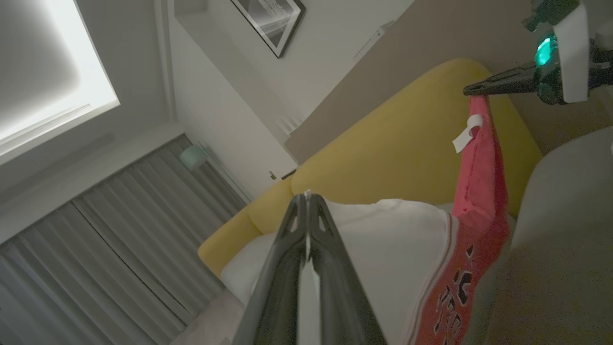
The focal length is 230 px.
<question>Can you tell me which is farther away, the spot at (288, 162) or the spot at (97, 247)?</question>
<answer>the spot at (97, 247)</answer>
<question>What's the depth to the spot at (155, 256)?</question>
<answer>2.79 m</answer>
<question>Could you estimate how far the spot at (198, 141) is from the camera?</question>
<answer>3.06 m</answer>
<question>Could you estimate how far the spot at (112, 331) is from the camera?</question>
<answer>2.43 m</answer>
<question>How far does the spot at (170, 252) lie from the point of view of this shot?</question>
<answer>2.86 m</answer>
